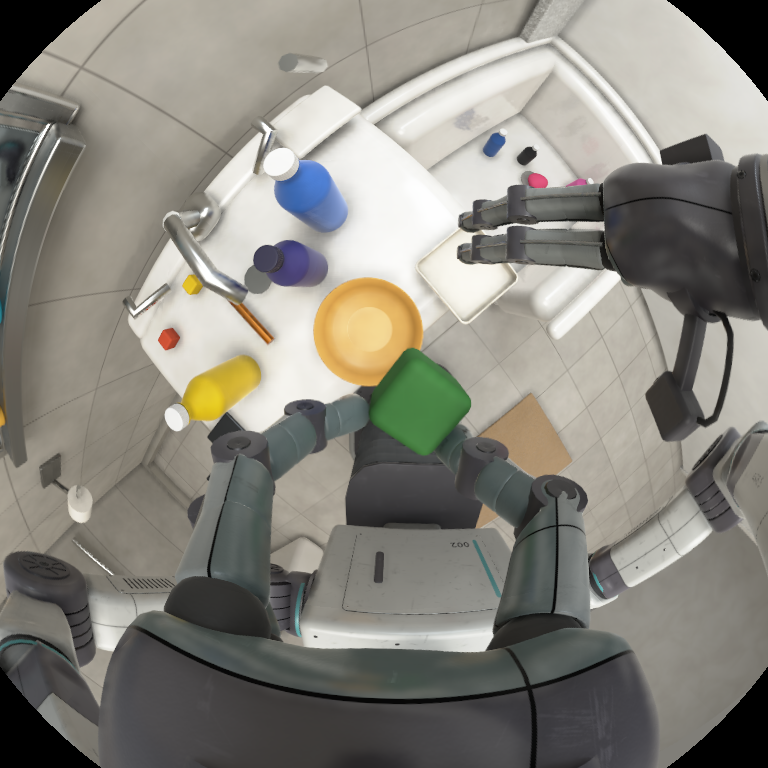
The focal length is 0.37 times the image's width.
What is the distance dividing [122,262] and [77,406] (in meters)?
0.535

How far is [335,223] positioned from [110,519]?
2147 mm

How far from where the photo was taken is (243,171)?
1.250 ft

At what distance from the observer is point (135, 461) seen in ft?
4.715

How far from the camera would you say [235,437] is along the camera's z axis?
0.249 ft

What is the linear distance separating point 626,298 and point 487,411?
108.6 cm

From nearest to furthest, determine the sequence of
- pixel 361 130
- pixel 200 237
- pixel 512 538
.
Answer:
1. pixel 361 130
2. pixel 200 237
3. pixel 512 538

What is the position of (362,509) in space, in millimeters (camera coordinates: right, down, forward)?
(-49, 288, 617)

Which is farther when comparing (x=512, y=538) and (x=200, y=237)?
(x=512, y=538)

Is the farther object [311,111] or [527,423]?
[527,423]

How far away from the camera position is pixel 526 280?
930mm

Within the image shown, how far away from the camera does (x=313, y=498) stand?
1.644m

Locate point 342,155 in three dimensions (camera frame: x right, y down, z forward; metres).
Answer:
(-0.071, -0.394, 0.382)

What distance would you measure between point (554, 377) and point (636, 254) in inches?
60.01

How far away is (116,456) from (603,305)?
9.210 feet

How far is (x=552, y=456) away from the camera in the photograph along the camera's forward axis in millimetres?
1475

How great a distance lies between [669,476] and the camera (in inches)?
61.85

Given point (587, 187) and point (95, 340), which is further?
point (95, 340)

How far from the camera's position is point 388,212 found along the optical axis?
416 millimetres

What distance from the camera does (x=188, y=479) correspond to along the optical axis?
167.8cm

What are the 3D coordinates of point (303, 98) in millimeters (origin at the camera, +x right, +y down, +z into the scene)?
(-150, -533, 331)

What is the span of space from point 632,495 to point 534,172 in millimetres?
2432

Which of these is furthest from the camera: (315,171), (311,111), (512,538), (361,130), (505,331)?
(512,538)
